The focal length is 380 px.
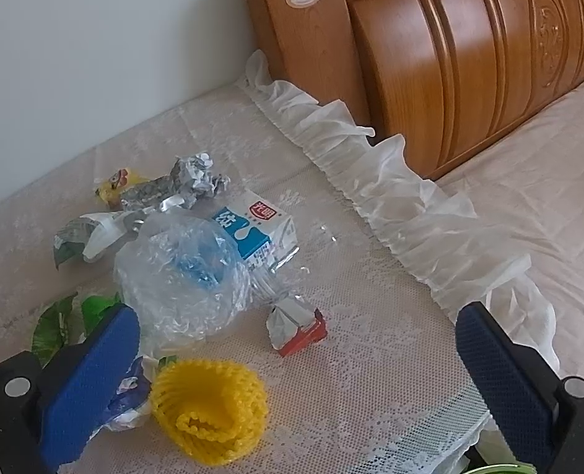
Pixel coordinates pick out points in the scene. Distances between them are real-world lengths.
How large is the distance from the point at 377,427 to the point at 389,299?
0.112 m

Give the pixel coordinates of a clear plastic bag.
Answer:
(186, 275)

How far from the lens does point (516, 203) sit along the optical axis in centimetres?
73.3

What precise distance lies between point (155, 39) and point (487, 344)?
2.007 feet

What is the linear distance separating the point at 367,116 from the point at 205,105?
28.4 cm

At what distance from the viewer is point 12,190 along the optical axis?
0.543 metres

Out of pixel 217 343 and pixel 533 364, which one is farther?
pixel 217 343

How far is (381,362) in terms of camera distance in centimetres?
28.6

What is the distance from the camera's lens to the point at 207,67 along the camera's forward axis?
595 mm

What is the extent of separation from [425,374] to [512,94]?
0.799 m

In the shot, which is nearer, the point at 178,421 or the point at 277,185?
the point at 178,421

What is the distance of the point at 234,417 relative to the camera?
239mm

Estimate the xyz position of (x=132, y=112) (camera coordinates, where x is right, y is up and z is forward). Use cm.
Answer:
(-27.1, 20.5, 58.2)

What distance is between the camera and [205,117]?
565 mm

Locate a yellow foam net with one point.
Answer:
[210, 401]

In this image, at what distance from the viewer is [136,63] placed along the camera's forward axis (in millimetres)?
533

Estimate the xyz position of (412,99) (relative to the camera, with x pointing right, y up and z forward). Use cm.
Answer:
(21.7, 24.4, 62.9)

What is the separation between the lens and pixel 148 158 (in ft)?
1.713

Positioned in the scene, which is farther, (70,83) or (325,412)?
(70,83)

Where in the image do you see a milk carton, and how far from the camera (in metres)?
(256, 225), 0.345 metres
